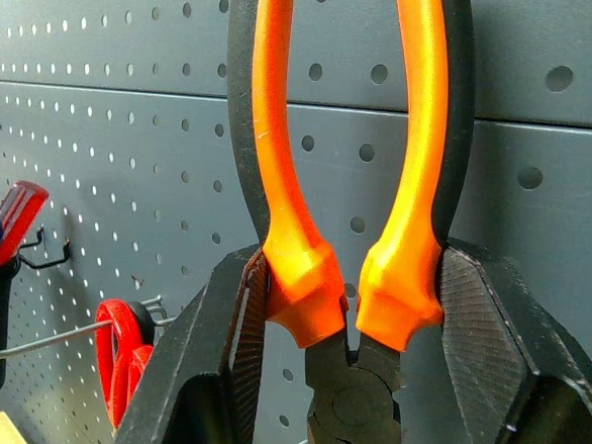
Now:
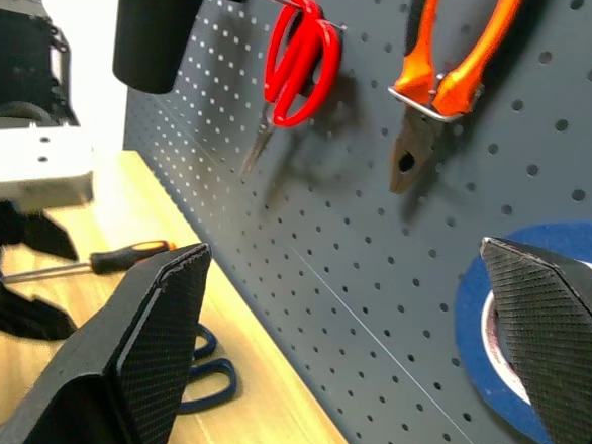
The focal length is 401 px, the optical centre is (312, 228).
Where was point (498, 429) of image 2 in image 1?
out of view
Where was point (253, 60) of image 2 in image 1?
hidden
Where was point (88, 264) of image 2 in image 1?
out of view
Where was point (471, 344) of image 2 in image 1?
out of view
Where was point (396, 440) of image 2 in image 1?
out of view
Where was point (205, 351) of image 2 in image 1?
out of view
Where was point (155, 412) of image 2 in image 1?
on the gripper
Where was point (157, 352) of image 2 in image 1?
on the gripper
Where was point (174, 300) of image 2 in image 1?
on the gripper
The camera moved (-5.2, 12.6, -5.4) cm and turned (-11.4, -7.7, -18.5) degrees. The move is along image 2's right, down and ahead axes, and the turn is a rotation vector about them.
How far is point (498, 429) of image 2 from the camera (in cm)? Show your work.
In image 1: out of view, so can't triangulate
Depth by eye ~ 23.1 cm
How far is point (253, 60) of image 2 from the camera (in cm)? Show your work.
In image 1: hidden, so can't triangulate
Depth by eye ~ 36.7 cm
